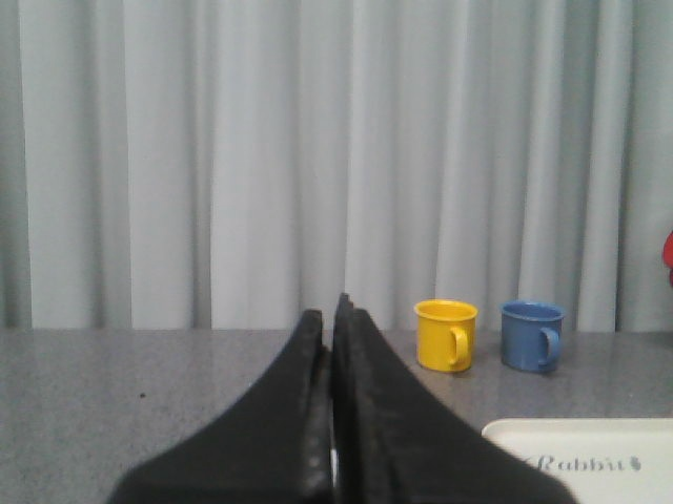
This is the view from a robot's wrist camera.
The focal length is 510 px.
[INFO] proximity winner point column 615, row 324 vs point column 383, row 421: point column 383, row 421
[INFO] depth to point column 54, row 120 (millimetres): 729
[INFO] point column 495, row 167 camera range (millimetres): 755
[INFO] point column 433, row 164 depth from viewpoint (millimetres): 753
[INFO] point column 643, row 72 camera depth (millimetres): 731
[INFO] point column 490, row 189 z-depth (millimetres): 757
